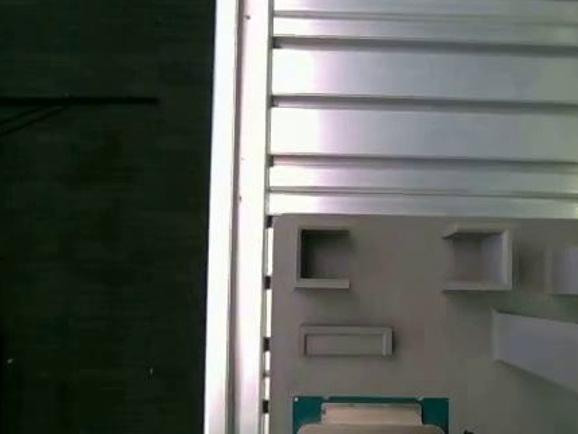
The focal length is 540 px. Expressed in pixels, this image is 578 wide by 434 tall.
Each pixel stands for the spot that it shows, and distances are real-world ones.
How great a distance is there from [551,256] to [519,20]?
16.1 cm

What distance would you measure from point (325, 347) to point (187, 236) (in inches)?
36.36

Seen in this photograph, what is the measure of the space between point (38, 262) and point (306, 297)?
105.6 centimetres

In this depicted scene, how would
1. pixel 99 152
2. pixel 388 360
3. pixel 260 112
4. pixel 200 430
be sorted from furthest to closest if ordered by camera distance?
pixel 99 152
pixel 200 430
pixel 260 112
pixel 388 360

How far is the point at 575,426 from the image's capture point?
1.044 ft

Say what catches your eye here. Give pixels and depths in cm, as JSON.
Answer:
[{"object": "grey holder block", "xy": [446, 333], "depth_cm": 33.0}]

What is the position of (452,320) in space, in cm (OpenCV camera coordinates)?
(10.4, 6.6, 33.1)

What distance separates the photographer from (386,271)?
33.8 cm

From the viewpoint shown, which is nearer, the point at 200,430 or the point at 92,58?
the point at 200,430

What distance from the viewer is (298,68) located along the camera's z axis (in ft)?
1.20

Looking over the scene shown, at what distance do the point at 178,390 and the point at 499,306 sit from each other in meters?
0.97

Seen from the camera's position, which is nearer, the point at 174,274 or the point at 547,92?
the point at 547,92

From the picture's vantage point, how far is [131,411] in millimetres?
1168

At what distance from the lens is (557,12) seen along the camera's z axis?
35.7 cm

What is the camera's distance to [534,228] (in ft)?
1.10

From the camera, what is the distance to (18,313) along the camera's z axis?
3.995ft

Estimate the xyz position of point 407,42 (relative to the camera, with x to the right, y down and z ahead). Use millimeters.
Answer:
(80, -117, 361)

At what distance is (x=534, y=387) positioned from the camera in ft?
1.06
